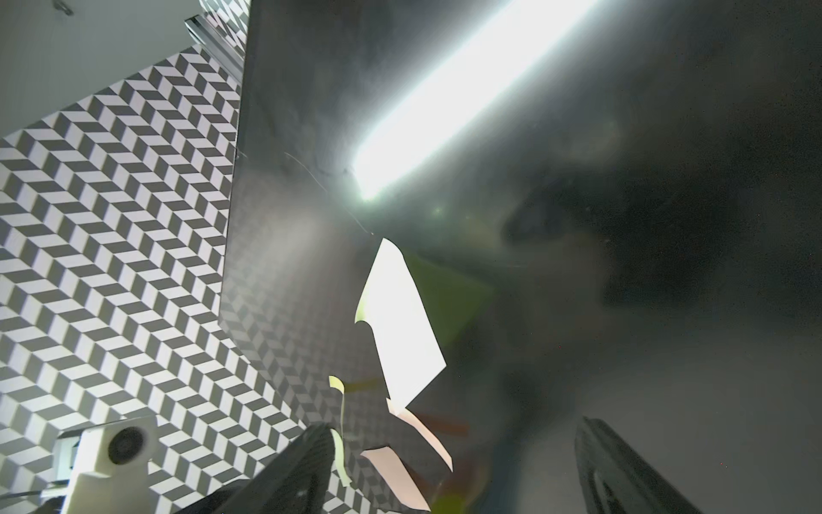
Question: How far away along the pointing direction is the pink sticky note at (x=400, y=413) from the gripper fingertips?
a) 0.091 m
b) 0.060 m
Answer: a) 0.091 m

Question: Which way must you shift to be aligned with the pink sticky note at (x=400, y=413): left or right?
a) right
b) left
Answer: b) left

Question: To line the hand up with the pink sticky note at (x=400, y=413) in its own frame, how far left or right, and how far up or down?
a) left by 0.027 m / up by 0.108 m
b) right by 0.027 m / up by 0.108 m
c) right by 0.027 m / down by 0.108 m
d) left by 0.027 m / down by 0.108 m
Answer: d) left by 0.027 m / down by 0.108 m

